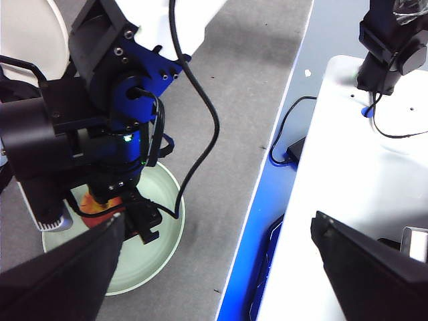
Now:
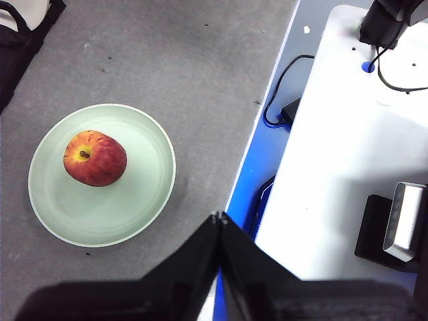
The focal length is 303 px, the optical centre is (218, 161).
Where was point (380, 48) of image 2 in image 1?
[378, 94]
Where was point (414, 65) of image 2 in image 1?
[412, 109]
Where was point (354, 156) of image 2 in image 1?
[360, 198]
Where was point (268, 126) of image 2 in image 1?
[274, 165]
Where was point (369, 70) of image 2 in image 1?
[368, 115]
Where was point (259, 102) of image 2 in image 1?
[264, 147]
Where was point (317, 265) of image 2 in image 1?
[330, 312]
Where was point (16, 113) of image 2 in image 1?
hidden
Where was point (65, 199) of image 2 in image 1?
hidden
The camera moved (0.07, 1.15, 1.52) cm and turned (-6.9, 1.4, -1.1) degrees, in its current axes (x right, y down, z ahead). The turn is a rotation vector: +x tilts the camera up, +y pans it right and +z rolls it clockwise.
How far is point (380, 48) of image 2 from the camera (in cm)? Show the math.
Same point in image 1: (378, 94)
Lens distortion: small
Without the rotation = (378, 94) rotated by (6.9, -1.4, 1.1) degrees = (376, 59)
Disparity in y = 59 - 48 = 11 px
Pixels from centre = 59 - 161 = -102 px
Depth = (focal length * move down - pixels from centre * move ahead) / disparity = (303 * 1.15 - (-102) * 1.52) / 11 = (348.45 - (-155.04)) / 11 = 503.49 / 11 = 45.8 cm
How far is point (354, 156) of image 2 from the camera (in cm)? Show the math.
Same point in image 1: (360, 198)
Lens distortion: small
Without the rotation = (360, 198) rotated by (6.9, -1.4, 1.1) degrees = (350, 164)
Disparity in y = 164 - 156 = 8 px, too small to triangulate
Depth: about 42.9 cm
